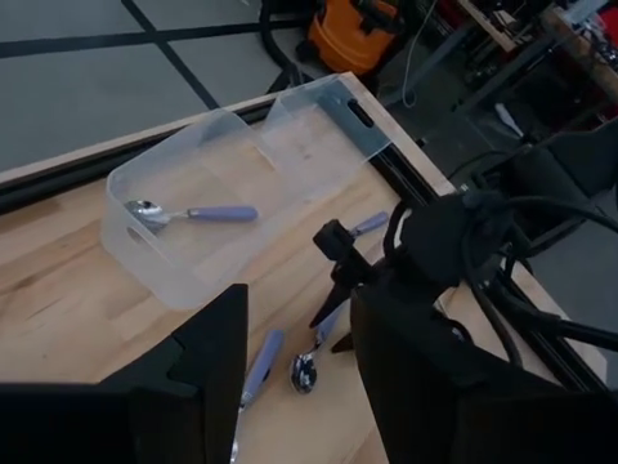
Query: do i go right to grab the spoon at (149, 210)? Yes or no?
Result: no
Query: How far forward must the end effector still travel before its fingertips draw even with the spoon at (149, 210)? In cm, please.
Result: ~31 centimetres
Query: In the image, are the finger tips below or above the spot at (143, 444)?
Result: above
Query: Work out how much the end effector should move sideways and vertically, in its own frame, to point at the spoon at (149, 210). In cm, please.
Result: left: 13 centimetres / down: 6 centimetres
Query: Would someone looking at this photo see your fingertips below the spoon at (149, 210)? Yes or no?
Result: yes
